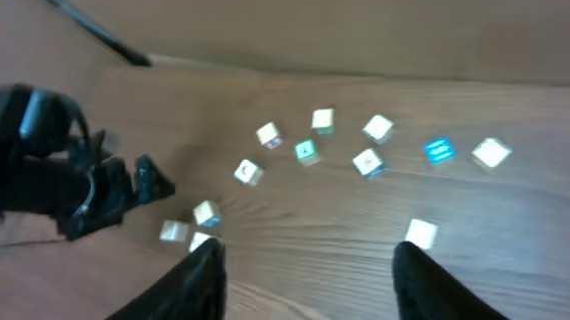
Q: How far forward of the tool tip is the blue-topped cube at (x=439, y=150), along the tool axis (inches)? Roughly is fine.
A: 13 in
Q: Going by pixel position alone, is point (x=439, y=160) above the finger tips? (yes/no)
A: yes
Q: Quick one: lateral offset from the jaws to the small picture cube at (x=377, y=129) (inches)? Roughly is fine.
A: right by 3 in
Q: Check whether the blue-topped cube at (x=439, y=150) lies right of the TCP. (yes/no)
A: yes
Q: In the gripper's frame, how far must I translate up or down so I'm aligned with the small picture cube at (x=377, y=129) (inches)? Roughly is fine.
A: down by 5 in
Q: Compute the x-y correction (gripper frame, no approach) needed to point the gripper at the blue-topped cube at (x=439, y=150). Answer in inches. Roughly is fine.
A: right by 6 in; down by 5 in
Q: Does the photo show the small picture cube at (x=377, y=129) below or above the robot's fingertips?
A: above
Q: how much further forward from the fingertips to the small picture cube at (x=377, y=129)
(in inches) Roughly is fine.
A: 15 in
